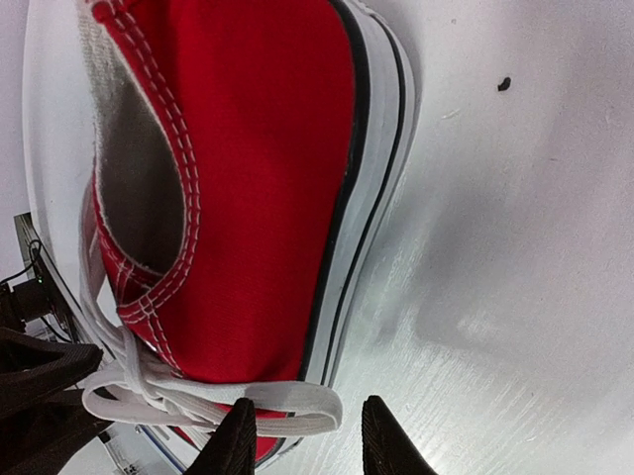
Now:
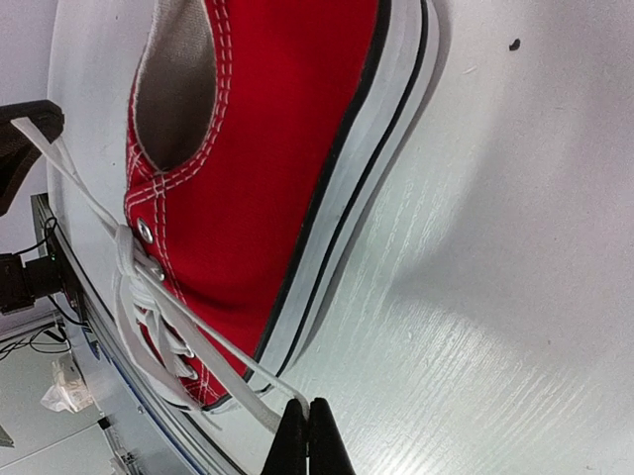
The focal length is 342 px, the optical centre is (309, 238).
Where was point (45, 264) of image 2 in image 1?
[32, 287]
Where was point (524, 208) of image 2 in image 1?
[509, 267]
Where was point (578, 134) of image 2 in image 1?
[572, 188]
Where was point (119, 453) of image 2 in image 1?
[121, 465]
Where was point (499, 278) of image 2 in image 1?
[481, 335]
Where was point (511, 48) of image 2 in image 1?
[500, 89]
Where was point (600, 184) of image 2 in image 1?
[594, 243]
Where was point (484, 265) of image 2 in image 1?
[466, 323]
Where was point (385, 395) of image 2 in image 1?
hidden
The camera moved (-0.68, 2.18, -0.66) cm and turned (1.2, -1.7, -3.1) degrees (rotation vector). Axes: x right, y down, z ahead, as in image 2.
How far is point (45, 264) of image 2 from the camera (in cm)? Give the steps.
Same point in image 1: (32, 287)
Lens distortion: too large to triangulate
Estimated depth ~ 42.7 cm
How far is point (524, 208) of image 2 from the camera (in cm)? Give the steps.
Same point in image 1: (509, 267)
Lens distortion: too large to triangulate
Estimated depth ~ 8.7 cm
